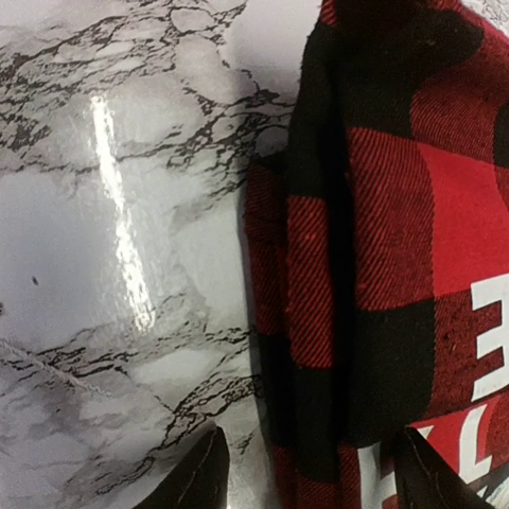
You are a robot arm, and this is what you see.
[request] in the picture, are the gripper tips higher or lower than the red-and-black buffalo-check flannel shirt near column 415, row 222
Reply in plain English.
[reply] The gripper tips are lower in the picture.
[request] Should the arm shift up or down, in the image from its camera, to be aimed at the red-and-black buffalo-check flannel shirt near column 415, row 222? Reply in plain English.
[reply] Go up.
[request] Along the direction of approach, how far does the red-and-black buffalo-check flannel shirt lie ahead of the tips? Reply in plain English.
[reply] 1.1 centimeters ahead.
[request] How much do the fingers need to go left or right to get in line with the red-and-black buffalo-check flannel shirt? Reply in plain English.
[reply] Around 2.3 centimeters to the right.
